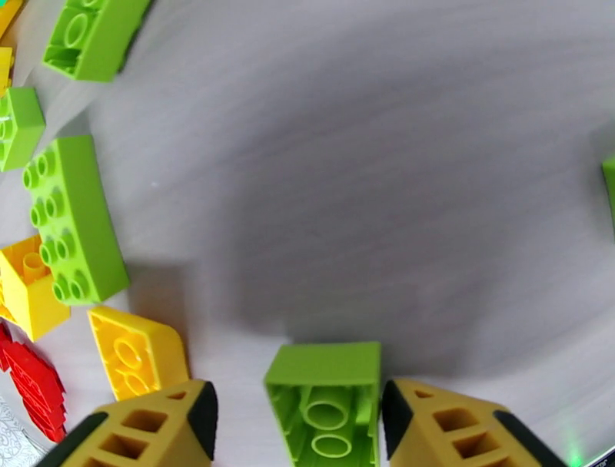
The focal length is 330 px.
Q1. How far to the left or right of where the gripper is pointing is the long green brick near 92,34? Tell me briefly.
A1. Something like 0.070 metres to the left.

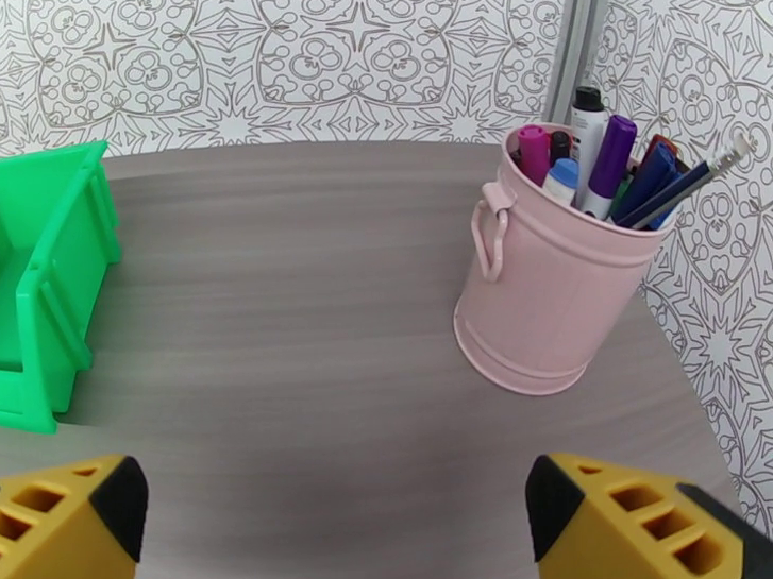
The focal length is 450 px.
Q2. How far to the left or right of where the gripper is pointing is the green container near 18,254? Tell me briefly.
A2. Something like 0.257 metres to the left.

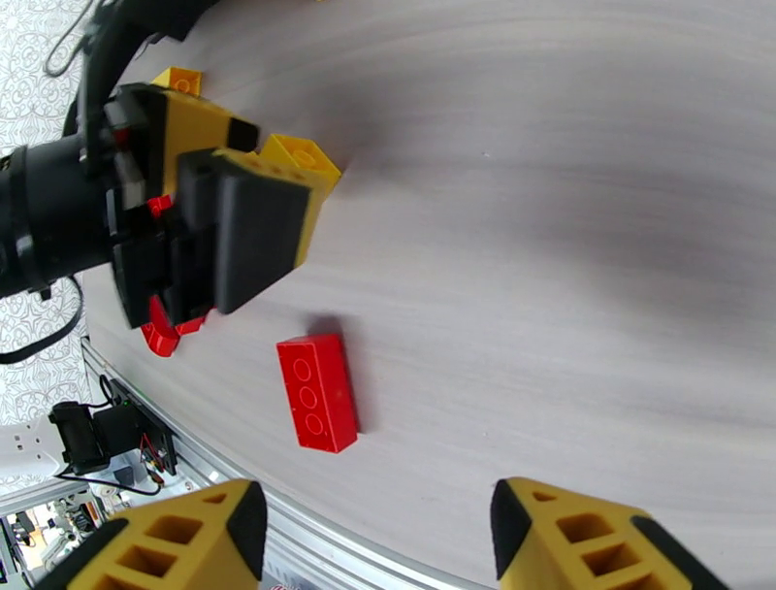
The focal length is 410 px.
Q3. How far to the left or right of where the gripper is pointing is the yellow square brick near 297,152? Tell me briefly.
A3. Something like 0.048 metres to the left.

